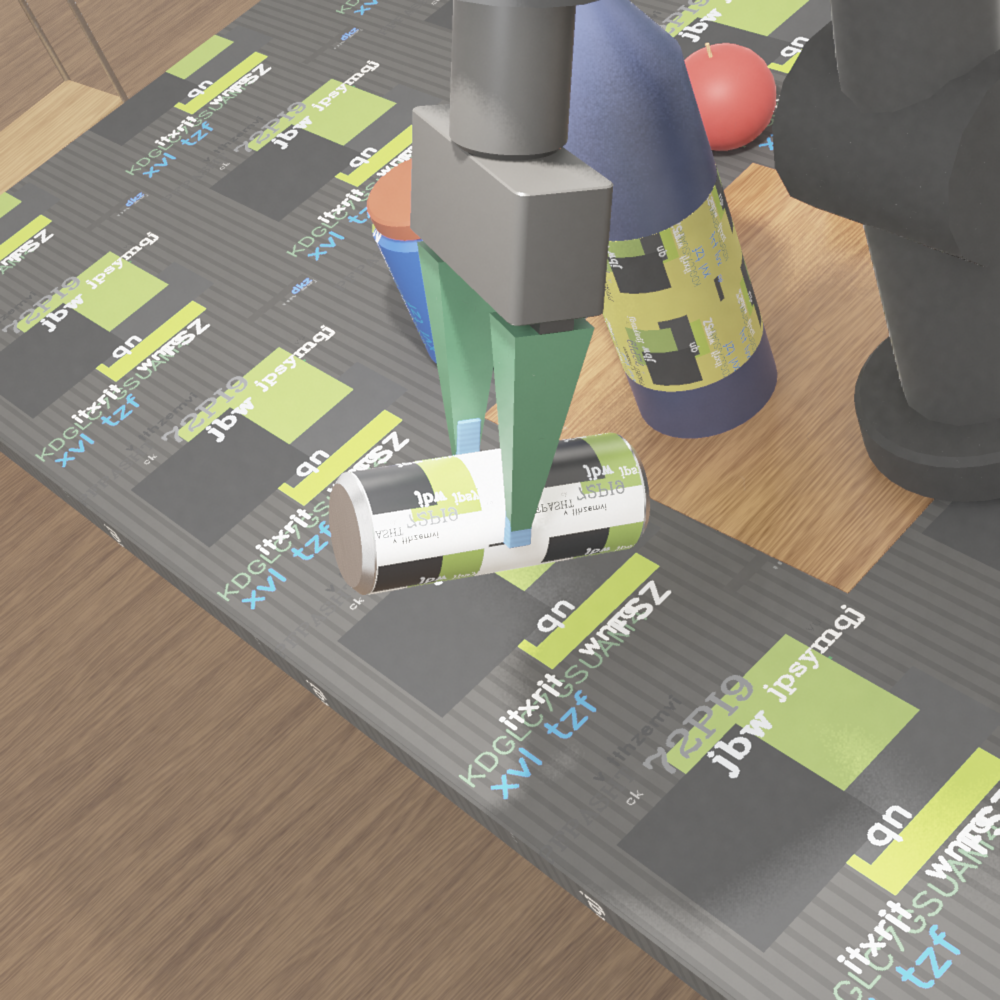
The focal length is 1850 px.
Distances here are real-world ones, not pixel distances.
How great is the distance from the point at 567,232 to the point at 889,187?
0.812 ft

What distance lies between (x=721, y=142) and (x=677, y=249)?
288 millimetres

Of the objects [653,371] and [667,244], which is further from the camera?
[653,371]

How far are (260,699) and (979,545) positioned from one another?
1.481m

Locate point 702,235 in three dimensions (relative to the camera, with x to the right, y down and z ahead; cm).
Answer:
(11.1, -14.5, 101.7)

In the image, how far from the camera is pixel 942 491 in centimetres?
100.3

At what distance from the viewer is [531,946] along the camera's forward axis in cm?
195.7

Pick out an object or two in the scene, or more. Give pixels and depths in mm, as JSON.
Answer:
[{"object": "can", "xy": [467, 515], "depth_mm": 779}]

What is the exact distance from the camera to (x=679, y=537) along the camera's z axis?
106.0 cm

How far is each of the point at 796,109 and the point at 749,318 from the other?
18.7 cm

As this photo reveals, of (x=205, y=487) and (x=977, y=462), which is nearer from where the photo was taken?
(x=977, y=462)

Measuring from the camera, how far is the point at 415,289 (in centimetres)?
117.5

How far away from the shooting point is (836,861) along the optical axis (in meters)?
0.882

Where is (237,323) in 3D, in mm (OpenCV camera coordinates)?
(-192, -129, 1351)

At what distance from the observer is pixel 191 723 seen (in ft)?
7.705

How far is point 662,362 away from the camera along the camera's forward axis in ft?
3.511

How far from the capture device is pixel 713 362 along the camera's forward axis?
1.070 metres

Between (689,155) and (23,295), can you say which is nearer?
(689,155)
